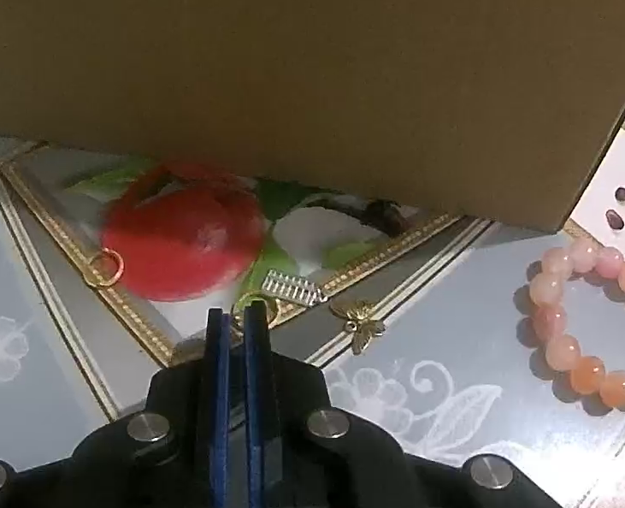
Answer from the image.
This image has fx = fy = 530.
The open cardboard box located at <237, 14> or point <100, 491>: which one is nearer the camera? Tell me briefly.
It looks like point <100, 491> is nearer.
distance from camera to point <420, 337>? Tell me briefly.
I'd say 0.139 m.
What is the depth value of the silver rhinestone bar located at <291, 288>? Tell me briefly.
0.147 m, roughly.
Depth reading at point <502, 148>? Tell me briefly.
Close to 0.131 m.
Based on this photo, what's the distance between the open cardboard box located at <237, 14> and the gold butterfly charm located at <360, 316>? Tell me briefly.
I'd say 0.083 m.
